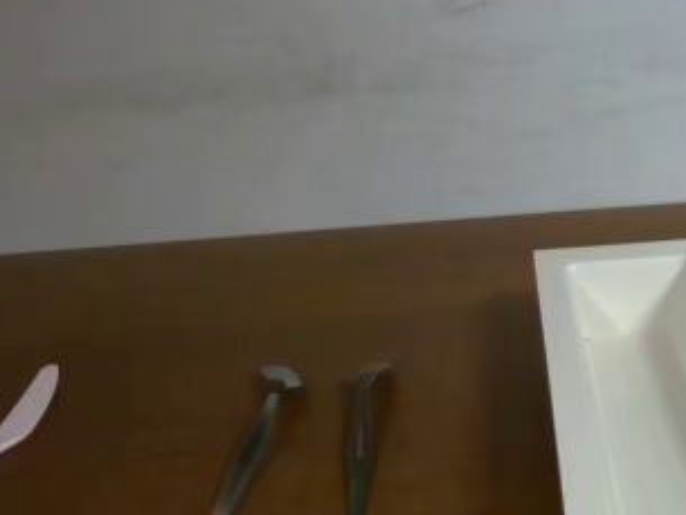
[request] What depth does the camera see the spot at <502, 408> at (cm)? Just the number.
[reply] 38.9
[request] Need depth of the spot at <385, 484> from the camera. (Unit: cm) Just the number.
[reply] 35.3
[request] How far does the camera sit from the spot at <579, 408> (cm)? Just the number.
[reply] 29.7
[request] Which object has the greater depth, the spot at <50, 480> or the spot at <547, 214>?
[reply] spot at <547, 214>
[request] In this picture, how far from the camera is the spot at <545, 302> (cm)? Just the number.
[reply] 38.1
[request] What's the depth of the spot at <196, 446> in this frame (cm)? Just the number.
[reply] 41.0
[request] Calculate the distance from the spot at <545, 302> to the spot at <196, 446>. (Unit: cm) Just the number.
[reply] 20.3
[request] So how far is the spot at <385, 484> from the spot at <50, 480> (cm)? Just the number.
[reply] 18.1
